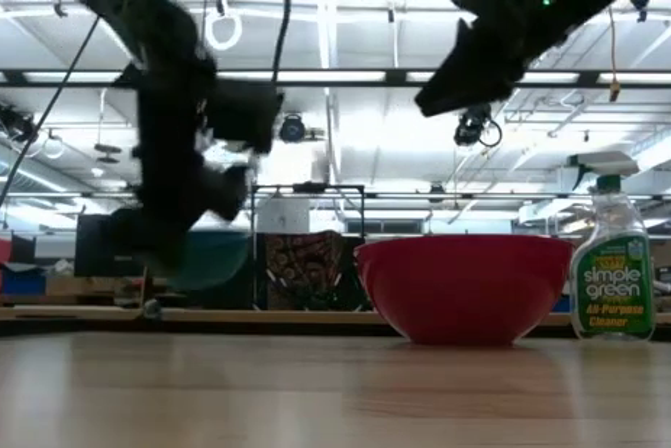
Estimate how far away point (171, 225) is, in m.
0.45
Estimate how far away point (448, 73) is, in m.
0.43
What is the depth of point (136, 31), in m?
0.44
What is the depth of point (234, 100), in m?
0.46
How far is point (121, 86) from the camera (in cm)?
43.0
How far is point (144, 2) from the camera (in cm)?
44.2
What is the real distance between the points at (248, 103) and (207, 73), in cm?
4.7
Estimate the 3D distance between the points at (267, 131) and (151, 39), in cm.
13.2
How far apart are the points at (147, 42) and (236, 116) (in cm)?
10.3
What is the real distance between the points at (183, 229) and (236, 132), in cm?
11.8
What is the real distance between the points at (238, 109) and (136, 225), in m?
0.14
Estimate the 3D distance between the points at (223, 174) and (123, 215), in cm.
11.3
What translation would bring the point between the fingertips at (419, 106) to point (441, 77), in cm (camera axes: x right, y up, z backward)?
1.3, 1.3, 4.0
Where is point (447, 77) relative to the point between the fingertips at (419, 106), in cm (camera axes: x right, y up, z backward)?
1.8, 1.2, 4.3
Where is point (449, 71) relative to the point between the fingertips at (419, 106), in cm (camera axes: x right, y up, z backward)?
2.0, 1.7, 4.3
